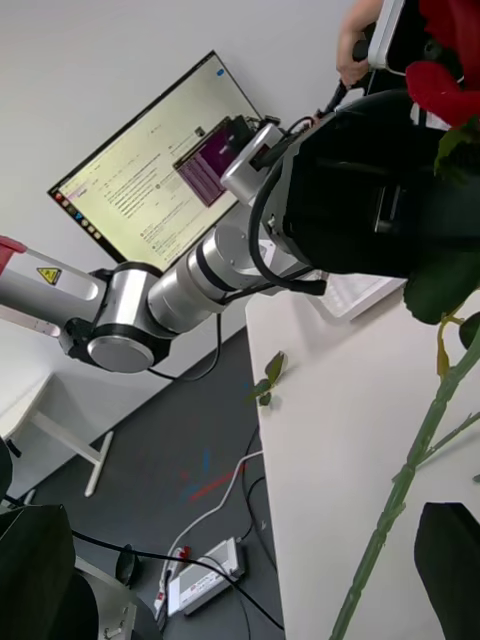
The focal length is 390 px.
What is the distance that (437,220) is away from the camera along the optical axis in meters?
0.151

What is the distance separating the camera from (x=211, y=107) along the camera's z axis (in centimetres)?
205.9

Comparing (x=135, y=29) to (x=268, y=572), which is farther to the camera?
(x=135, y=29)

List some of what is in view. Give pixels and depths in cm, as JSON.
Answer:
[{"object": "held stem", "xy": [405, 480], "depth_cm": 16.0}]

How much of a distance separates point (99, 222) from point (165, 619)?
5.649 feet

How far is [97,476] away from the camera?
2.823 m

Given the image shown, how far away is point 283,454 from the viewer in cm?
62.3

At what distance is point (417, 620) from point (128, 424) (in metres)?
3.002

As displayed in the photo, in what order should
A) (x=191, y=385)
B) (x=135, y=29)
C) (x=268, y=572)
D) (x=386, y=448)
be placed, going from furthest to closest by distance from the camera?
(x=191, y=385) > (x=135, y=29) > (x=268, y=572) > (x=386, y=448)

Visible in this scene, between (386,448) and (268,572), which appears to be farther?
(268,572)

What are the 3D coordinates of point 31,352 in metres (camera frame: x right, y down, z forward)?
(-1.490, 0.228, 2.863)

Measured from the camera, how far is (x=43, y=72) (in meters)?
2.058

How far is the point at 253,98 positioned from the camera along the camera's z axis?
224.1 cm

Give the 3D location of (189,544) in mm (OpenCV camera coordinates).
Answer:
(-202, 990, 1731)

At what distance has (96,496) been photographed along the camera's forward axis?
8.708 feet

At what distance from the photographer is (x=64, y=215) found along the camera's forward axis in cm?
242.6

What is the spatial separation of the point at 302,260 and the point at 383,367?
0.471m

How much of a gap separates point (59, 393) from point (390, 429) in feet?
9.966
